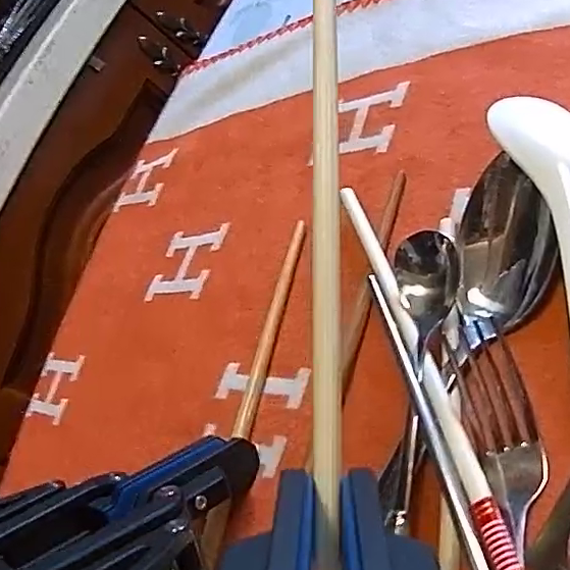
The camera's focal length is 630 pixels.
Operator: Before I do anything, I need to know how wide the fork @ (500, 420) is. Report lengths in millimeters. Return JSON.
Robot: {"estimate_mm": 20}
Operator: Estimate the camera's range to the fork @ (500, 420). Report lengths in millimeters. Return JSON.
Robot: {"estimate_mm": 184}
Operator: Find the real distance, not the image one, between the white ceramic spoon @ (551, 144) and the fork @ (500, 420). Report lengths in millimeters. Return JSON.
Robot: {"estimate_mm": 90}
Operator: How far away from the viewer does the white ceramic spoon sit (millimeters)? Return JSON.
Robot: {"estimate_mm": 188}
